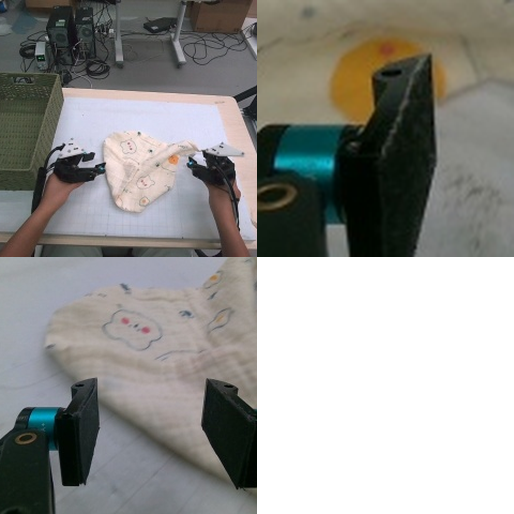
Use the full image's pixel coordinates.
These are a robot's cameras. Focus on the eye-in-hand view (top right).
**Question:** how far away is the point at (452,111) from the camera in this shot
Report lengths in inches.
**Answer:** 6.9 in

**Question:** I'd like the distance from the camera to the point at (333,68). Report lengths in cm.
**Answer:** 17.5 cm

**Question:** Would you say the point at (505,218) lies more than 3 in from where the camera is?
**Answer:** yes

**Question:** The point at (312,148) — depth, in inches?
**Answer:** 3.2 in

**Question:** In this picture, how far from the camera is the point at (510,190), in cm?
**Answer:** 16.1 cm

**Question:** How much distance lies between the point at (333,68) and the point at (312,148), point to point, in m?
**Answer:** 0.097 m

